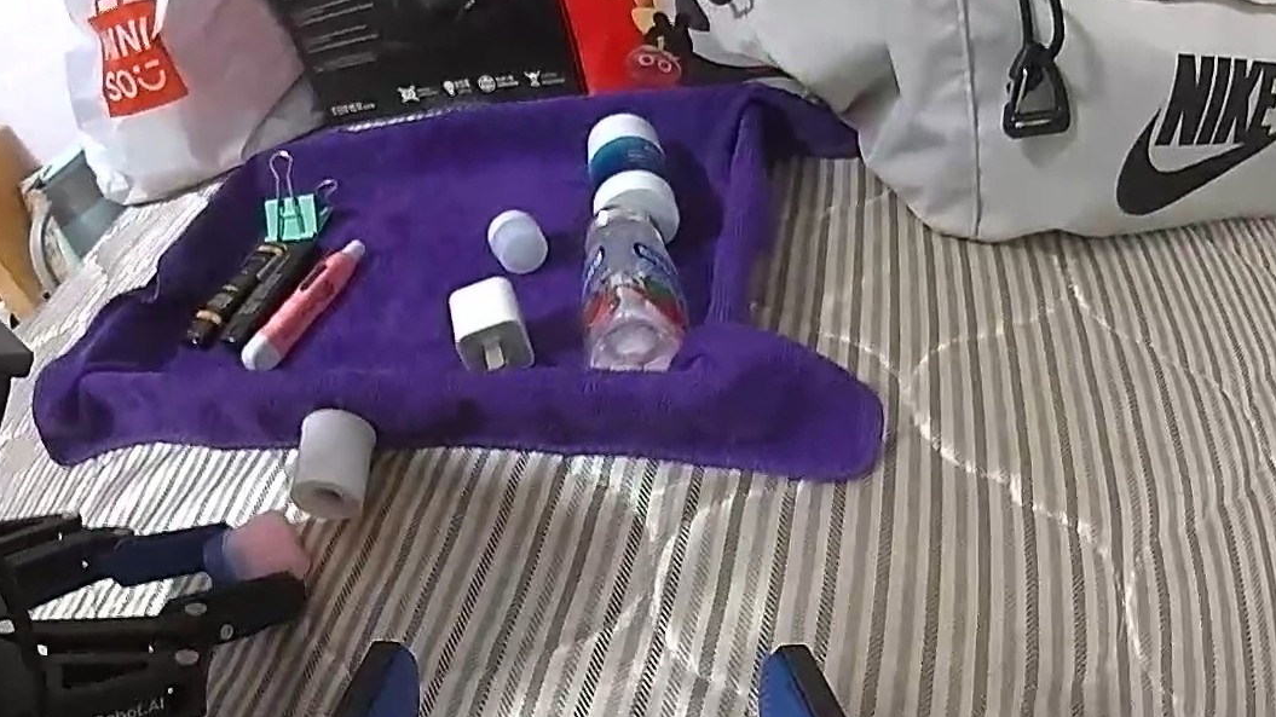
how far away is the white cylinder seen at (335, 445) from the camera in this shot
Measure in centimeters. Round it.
26 centimeters

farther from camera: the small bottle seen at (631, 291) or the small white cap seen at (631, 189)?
The small white cap

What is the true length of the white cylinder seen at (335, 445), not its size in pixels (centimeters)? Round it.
4 centimeters

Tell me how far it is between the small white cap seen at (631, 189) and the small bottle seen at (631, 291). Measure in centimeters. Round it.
7 centimeters

